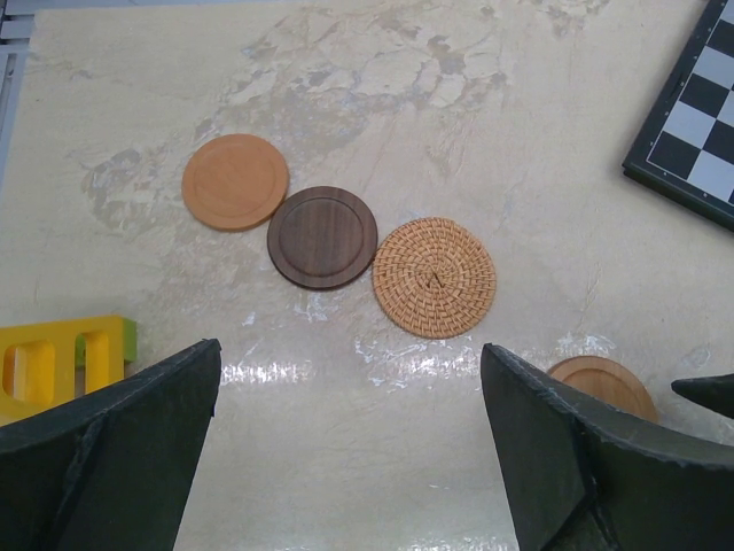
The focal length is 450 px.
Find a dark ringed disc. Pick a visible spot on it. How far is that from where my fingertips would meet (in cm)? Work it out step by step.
Where the fingertips would meet: at (349, 353), depth: about 14.8 cm
Dark ringed disc: at (322, 237), depth: about 36.3 cm
Forward = object depth - fingertip depth = 36.3 - 14.8 = 21.5 cm
Right of the fingertips: about -3.4 cm
Down from the fingertips: about -5.8 cm
Distance = sqrt(forward^2 + right^2 + down^2) = sqrt(21.5^2 + (-3.4)^2 + (-5.8)^2) = 22.5 cm
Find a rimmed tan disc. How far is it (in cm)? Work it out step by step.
Location: (602, 385)
Opposite edges: (563, 360), (652, 401)
Size in the image = sqrt((652 - 563)^2 + (401 - 360)^2) = 98 px
Physical size: about 7.1 cm
Distance = focal length * physical size / size in the image = 450 * 7.1 / 98 = 32.6 cm
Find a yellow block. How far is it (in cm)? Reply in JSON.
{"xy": [57, 362], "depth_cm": 24.9}
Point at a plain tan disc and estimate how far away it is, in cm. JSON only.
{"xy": [235, 181], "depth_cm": 37.6}
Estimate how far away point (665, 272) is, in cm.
36.5
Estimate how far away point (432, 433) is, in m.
0.328
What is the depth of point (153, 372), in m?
0.110
